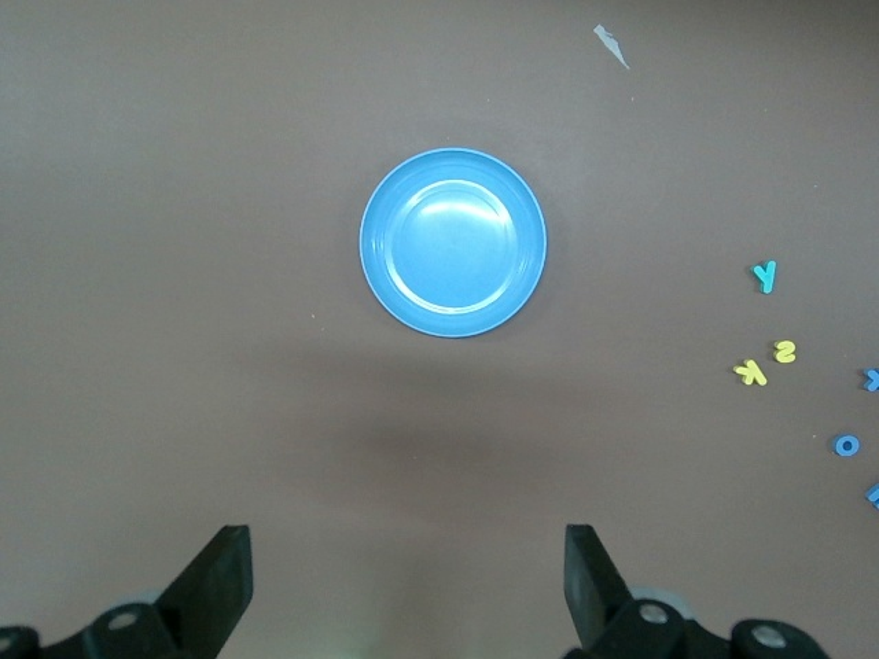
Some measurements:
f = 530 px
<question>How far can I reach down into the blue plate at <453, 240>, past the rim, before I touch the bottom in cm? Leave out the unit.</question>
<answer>1.4</answer>
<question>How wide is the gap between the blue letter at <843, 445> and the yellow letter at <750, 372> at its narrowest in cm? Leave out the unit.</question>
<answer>10.8</answer>
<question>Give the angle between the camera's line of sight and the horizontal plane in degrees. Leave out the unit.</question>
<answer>81</answer>
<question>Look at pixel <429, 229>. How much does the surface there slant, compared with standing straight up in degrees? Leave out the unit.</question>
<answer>88</answer>
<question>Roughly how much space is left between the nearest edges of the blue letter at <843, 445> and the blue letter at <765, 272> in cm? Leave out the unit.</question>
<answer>18.9</answer>
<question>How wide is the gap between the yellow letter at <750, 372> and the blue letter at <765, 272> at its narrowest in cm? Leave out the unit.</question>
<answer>7.7</answer>
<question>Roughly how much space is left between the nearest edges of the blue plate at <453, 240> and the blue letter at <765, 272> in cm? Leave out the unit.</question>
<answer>22.7</answer>
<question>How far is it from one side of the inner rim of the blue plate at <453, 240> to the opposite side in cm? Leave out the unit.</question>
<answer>18.3</answer>
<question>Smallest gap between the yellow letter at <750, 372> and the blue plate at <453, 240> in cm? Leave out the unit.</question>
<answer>24.4</answer>
